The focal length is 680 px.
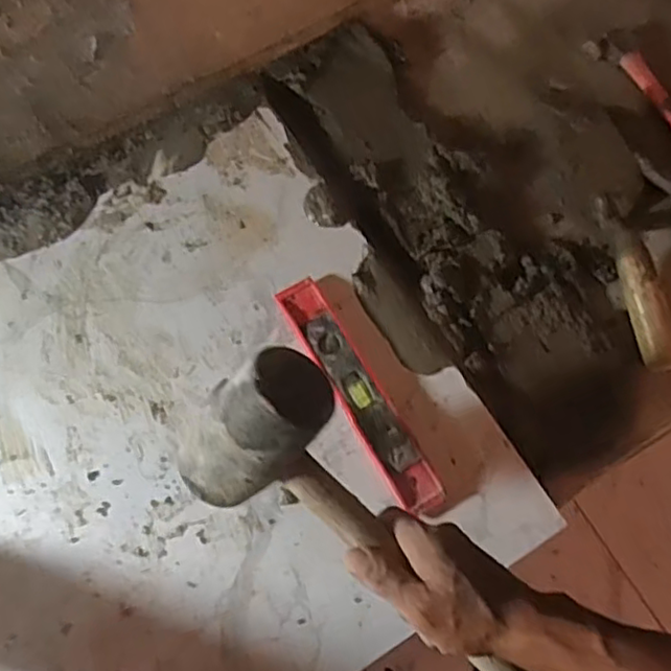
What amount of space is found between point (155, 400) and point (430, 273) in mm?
274

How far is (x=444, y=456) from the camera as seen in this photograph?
0.574 m

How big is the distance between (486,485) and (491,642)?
174mm

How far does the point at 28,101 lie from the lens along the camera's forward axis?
0.576 m

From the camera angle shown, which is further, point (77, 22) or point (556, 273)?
point (556, 273)

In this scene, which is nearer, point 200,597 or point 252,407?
point 252,407

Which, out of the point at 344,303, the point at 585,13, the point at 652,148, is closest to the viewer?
the point at 344,303

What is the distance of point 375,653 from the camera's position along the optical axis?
0.518 m

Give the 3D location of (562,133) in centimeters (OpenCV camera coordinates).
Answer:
(22.7, -20.2, 67.8)

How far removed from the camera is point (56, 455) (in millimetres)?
565

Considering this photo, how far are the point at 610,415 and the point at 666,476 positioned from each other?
762mm

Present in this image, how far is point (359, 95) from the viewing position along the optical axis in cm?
69.1

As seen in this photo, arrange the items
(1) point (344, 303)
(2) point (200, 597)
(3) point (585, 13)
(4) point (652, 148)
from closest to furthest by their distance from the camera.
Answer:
(2) point (200, 597)
(1) point (344, 303)
(4) point (652, 148)
(3) point (585, 13)

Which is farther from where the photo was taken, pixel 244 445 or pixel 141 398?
pixel 141 398

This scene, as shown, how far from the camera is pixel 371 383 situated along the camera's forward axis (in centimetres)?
57.9

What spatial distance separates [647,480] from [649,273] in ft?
2.535

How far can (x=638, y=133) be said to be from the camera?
0.697 metres

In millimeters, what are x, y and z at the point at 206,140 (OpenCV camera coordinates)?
(-127, -192, 670)

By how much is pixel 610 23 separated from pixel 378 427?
1.747 feet

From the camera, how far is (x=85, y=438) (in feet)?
1.872

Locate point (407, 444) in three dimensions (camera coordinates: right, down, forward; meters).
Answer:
(0.059, 0.091, 0.564)

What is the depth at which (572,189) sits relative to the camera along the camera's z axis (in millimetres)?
667

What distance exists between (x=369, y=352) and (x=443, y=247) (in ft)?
0.446
